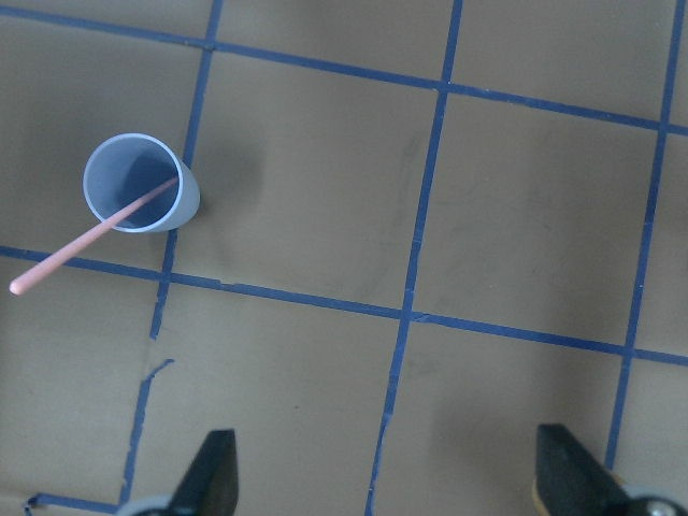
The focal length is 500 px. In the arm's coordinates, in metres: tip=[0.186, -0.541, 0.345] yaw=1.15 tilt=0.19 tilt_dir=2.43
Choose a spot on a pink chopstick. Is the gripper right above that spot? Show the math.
Pink chopstick: at (44, 268)
Spot straight below the gripper: (342, 339)
Gap right in the image ≈ -0.188 m
Gap up in the image ≈ 0.066 m
Image right, in the arm's axes = (cos(yaw), sin(yaw)) = (cos(1.15), sin(1.15)) = (0.408, 0.913)
Image up, in the arm's axes = (-sin(yaw), cos(yaw)) = (-0.913, 0.408)
Move = gap right × image right + gap up × image up = -0.188 × (0.408, 0.913) + 0.066 × (-0.913, 0.408) = (-0.137, -0.145) m
Goal = tip + move = (0.186, -0.541) + (-0.137, -0.145) = (0.049, -0.686) m
Distance to move = √((-0.137)² + (-0.145)²) = 0.199 m
Lined up (within 0.02 m)? 0.199 ≥ 0.02, so no
